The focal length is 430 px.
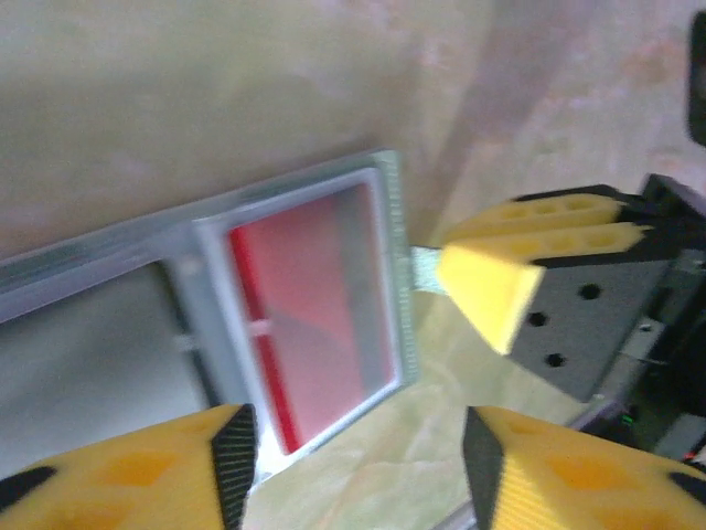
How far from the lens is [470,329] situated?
228 mm

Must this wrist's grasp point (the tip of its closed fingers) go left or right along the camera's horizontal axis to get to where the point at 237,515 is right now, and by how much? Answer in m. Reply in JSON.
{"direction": "left", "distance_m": 0.023}

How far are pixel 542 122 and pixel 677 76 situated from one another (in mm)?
202

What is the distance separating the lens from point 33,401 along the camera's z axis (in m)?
0.100

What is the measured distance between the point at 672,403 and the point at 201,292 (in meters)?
0.144

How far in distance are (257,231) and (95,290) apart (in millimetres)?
43

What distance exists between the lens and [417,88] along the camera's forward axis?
162mm

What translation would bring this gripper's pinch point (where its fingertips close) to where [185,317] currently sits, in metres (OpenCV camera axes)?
(-0.046, -0.016, 0.020)

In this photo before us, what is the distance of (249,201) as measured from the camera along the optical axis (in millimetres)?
124

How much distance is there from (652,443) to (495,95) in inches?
5.80

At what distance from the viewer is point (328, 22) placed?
13.2cm

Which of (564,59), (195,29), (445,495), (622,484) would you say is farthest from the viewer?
(445,495)

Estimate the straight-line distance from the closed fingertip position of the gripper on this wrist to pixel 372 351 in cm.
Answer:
7.5

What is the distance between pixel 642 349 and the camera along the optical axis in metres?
0.139

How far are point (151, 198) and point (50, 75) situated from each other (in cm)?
3.3

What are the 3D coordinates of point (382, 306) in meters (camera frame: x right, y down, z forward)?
(0.011, 0.016, 0.167)

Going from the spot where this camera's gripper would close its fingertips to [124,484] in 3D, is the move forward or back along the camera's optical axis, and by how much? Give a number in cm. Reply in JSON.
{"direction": "back", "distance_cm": 3.6}

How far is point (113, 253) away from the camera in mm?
101

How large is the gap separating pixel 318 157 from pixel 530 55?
0.425 ft

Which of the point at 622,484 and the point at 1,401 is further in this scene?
the point at 1,401

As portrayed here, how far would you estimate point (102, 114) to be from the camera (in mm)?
100

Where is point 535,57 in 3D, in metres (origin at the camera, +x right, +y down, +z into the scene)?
(0.087, -0.099, 0.206)

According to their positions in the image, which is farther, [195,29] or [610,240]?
[610,240]

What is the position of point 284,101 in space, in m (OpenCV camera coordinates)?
(-0.021, -0.049, 0.129)

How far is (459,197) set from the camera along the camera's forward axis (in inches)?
7.64

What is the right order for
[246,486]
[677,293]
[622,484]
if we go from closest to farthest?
[622,484] < [246,486] < [677,293]

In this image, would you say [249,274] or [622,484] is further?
[249,274]
